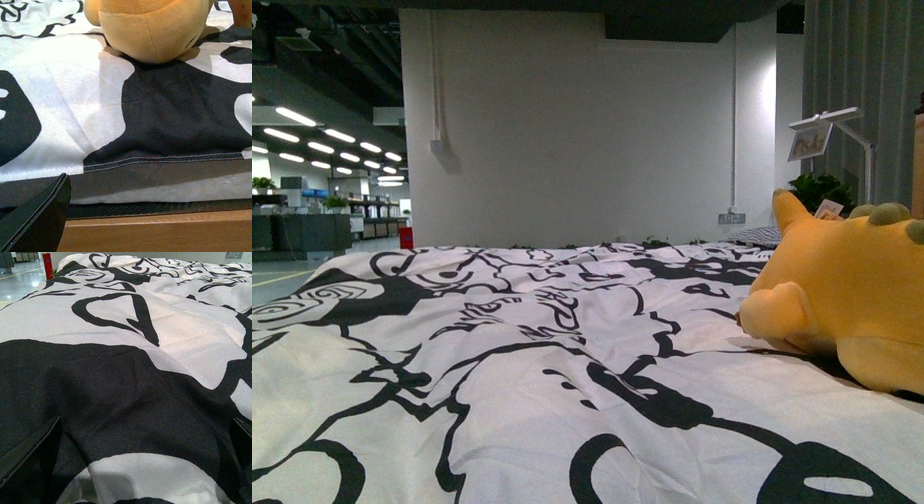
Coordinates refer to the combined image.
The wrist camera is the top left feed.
How much distance separates the camera from the spot at [224, 30]?
A) 54.1 centimeters B) 31.2 centimeters
B) 31.2 centimeters
Check whether the distance from the camera to the orange paper tag at [246, 0] exceeds 60 centimeters.
A) Yes B) No
B) No
Can you measure the orange paper tag at [246, 0] to the spot at [224, 30]?
A) 9.0 centimeters B) 4.4 centimeters
B) 4.4 centimeters
How far from the spot at [149, 200] is the spot at [180, 165]?
A) 9.3 centimeters B) 4.6 centimeters C) 2.3 centimeters
B) 4.6 centimeters
Give me the range from the camera to the spot at [191, 78].
A) 10.9 centimeters B) 21.2 centimeters C) 80.5 centimeters D) 41.3 centimeters
B) 21.2 centimeters
what is distance of the spot at [33, 100] to the camera
A) 20.0 centimeters B) 10.9 centimeters C) 3.2 centimeters D) 5.9 centimeters
A) 20.0 centimeters
If I'm looking through this camera, how far away is the spot at [127, 227]?
A) 15.5 centimeters B) 22.4 centimeters
B) 22.4 centimeters
Tell me the distance between the camera and the spot at [149, 200].
A) 81.5 centimeters B) 157.3 centimeters C) 21.9 centimeters D) 42.2 centimeters
C) 21.9 centimeters
